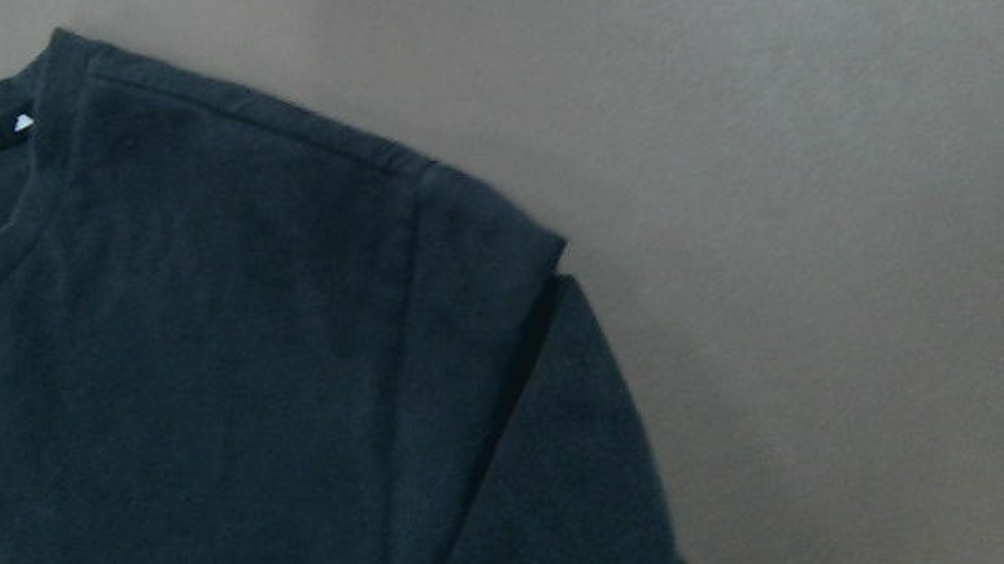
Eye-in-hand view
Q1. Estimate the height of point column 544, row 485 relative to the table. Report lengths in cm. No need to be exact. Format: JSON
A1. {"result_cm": 2}

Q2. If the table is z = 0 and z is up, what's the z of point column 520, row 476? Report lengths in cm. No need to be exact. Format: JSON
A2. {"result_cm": 2}

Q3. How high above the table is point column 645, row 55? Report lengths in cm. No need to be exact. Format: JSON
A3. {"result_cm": 0}

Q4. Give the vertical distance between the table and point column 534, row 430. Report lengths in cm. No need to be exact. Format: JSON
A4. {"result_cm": 2}

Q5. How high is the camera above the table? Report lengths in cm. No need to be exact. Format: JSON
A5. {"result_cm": 24}

